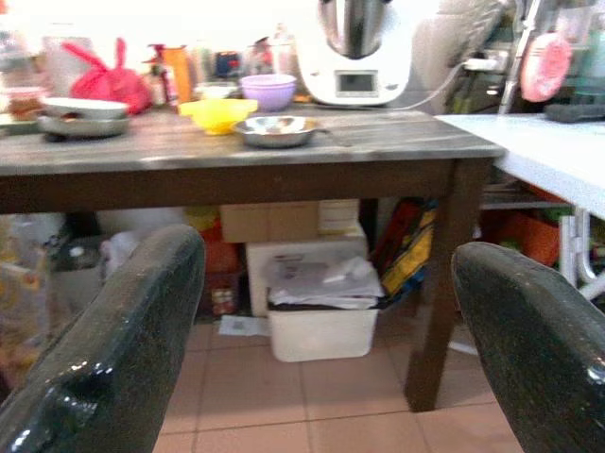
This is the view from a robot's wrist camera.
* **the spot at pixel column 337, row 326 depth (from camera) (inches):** 42.4
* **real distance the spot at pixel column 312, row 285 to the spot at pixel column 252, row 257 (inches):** 9.4
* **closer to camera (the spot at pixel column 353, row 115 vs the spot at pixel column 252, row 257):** spot at pixel column 353, row 115
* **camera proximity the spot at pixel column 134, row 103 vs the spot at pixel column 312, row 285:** spot at pixel column 134, row 103
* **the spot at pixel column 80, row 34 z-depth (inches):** 41.3
